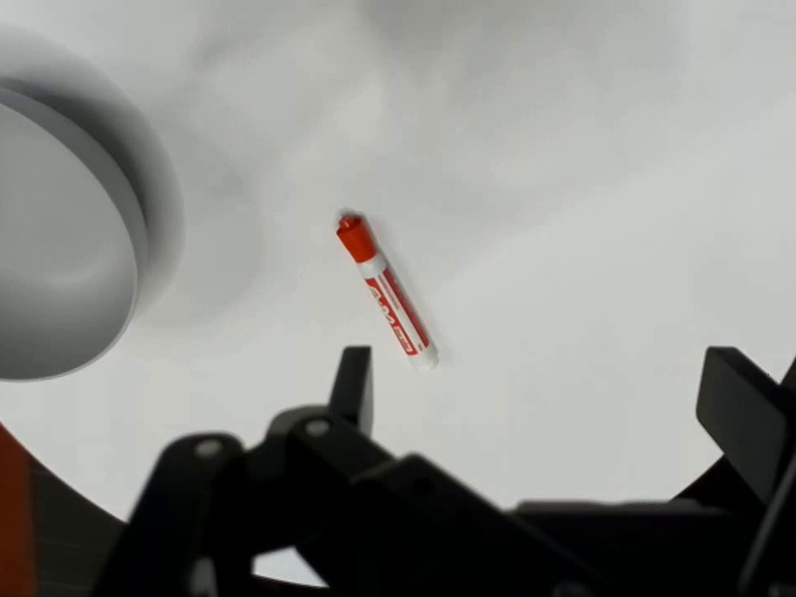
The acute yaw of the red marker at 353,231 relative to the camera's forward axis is 29 deg.
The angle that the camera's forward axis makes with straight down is 31 deg.
